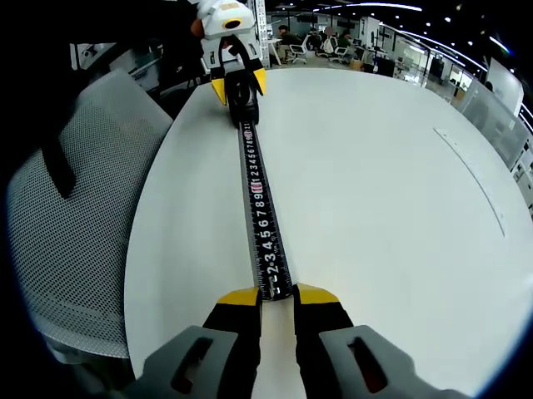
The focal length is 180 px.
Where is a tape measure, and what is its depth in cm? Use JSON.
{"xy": [272, 274], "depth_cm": 11.8}
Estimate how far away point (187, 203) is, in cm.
18.1
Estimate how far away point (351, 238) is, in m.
0.144
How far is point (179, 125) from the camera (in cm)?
29.8
